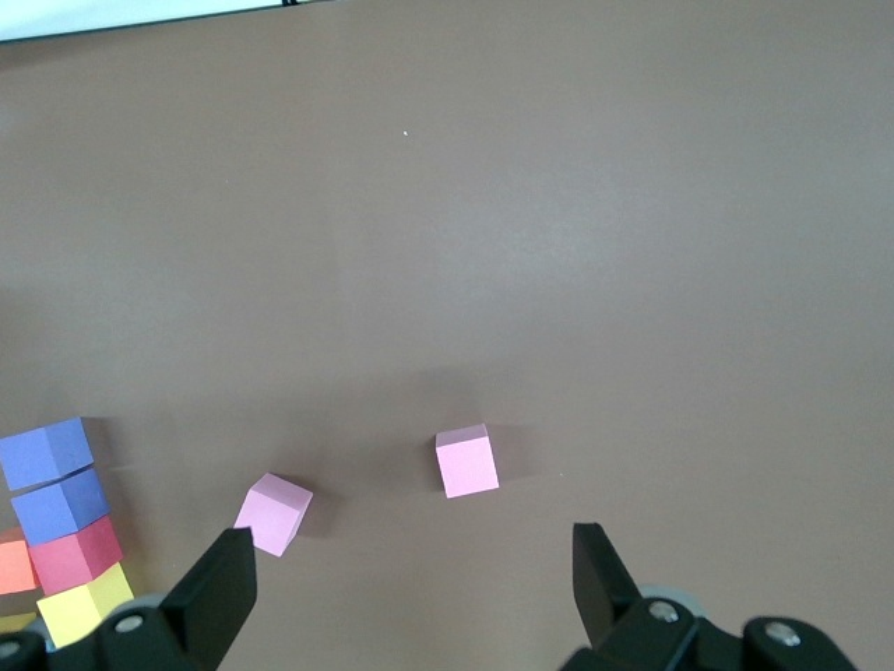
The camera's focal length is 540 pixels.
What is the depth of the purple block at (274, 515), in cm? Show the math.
Real size ≈ 6.5 cm
Endpoints: (245, 502), (297, 525)
Size in the image = √((297 - 245)² + (525 - 502)²) = 57 px
Depth = focal length · real size / size in the image = 540 · 6.5 / 57 = 61.6 cm
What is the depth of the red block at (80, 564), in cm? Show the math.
Real size ≈ 5.9 cm
Endpoints: (68, 536), (88, 582)
Size in the image = √((88 - 68)² + (582 - 536)²) = 50 px
Depth = focal length · real size / size in the image = 540 · 5.9 / 50 = 63.7 cm
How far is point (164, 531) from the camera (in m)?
0.68
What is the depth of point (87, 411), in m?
0.67
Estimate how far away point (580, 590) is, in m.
0.14
